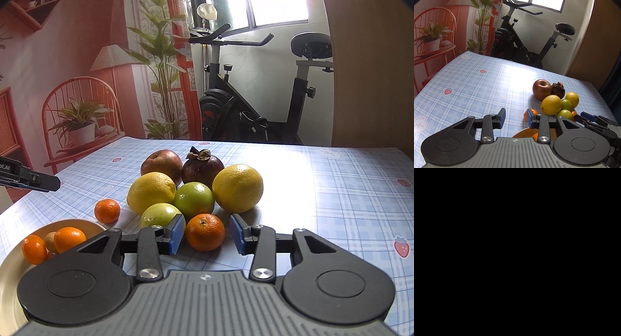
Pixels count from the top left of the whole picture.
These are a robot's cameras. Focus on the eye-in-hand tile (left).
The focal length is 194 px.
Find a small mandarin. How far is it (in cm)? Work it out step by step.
Position in the image: (205, 232)
Edges: (205, 213), (205, 252)
Size in the image = 252 - 213 = 39 px
True size ~ 3.7 cm
Distance = focal length * true size / size in the image = 194 * 3.7 / 39 = 18.4 cm
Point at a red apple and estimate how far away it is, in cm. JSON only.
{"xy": [162, 163], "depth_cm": 25.8}
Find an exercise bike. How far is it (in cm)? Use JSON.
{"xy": [248, 114], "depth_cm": 84.9}
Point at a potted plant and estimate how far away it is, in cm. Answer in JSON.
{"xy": [80, 126], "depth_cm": 77.2}
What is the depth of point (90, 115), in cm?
79.1
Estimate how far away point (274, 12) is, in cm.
97.4
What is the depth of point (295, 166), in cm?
30.6
